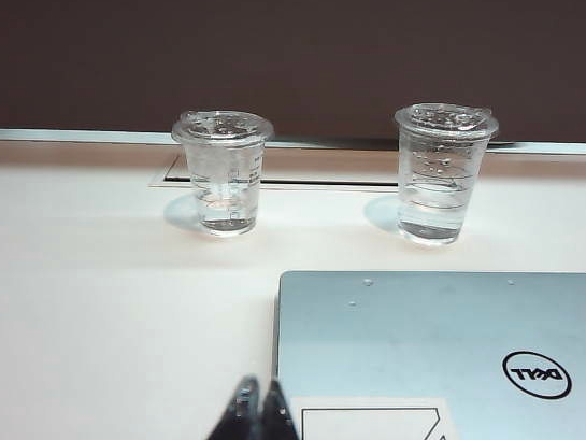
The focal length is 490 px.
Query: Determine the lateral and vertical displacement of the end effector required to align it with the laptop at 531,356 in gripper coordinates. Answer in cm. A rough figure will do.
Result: 15 cm to the right; 17 cm down
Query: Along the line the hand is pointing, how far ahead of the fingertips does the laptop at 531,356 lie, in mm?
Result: about 171 mm
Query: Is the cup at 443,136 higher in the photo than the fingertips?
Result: yes
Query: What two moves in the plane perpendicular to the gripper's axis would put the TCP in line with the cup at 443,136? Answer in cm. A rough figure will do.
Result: 12 cm to the right; 8 cm down
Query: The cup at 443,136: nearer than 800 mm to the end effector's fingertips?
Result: yes
